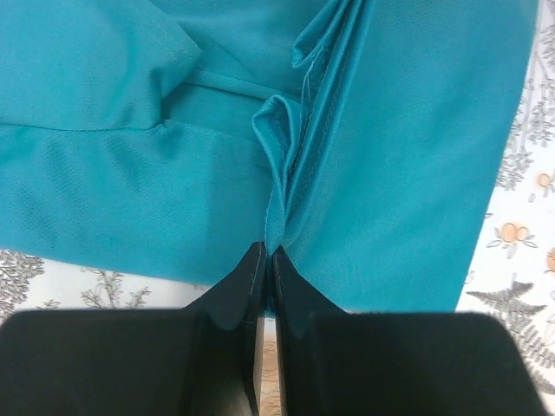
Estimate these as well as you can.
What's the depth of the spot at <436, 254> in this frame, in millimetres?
207
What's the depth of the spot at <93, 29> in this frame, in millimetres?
173
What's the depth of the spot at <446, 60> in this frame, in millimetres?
193
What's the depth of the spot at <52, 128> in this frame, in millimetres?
178
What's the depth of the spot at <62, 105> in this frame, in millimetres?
177
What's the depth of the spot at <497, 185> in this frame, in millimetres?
225
